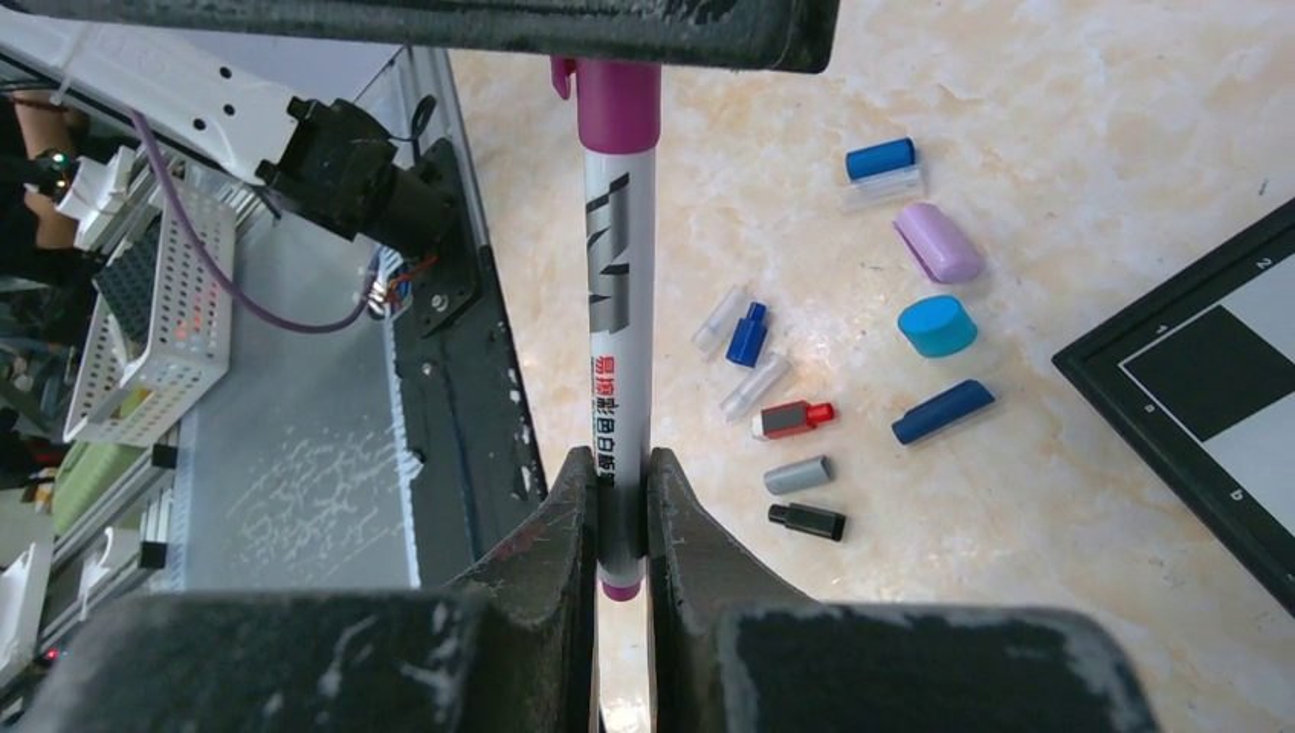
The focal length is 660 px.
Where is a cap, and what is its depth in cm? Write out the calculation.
Location: (946, 255)
Opposite edges: (908, 207), (966, 281)
Size in pixels = sqrt((966 - 908)^2 + (281 - 207)^2) = 94 px
Real size ≈ 4.3 cm
Depth = focal length * real size / size in pixels = 660 * 4.3 / 94 = 30.2 cm
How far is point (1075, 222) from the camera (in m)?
0.278
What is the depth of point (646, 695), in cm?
33.0
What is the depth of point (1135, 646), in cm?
22.6
